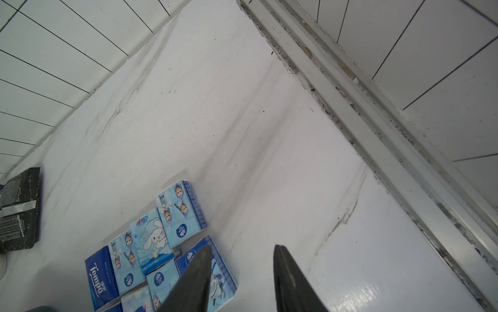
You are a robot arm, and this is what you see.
Determine the physical width of the blue packet seen at <182, 218>. Measure in cm. Answer in JSON.
Answer: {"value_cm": 5.6}
